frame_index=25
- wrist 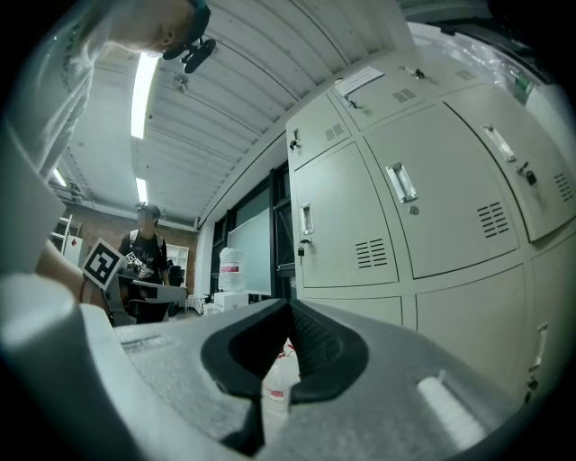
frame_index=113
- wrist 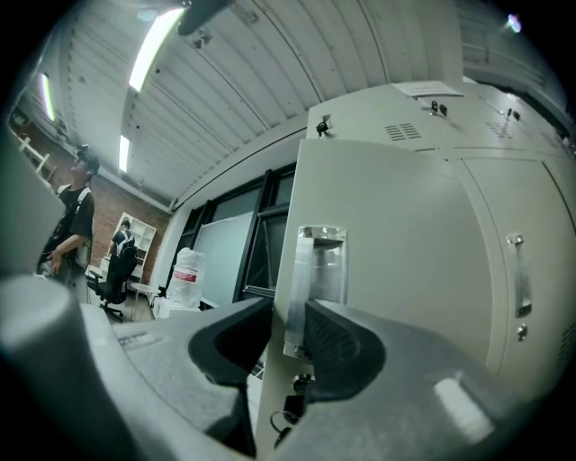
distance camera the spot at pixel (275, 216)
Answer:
About 1.42 m.
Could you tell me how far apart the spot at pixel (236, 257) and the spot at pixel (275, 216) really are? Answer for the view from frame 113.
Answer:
I'd say 0.69 m.
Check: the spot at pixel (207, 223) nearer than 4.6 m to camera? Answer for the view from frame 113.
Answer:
Yes.
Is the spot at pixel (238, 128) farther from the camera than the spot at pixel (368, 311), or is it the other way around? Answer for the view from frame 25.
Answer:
The spot at pixel (238, 128), by depth.
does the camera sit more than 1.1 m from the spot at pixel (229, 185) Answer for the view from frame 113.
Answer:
Yes.
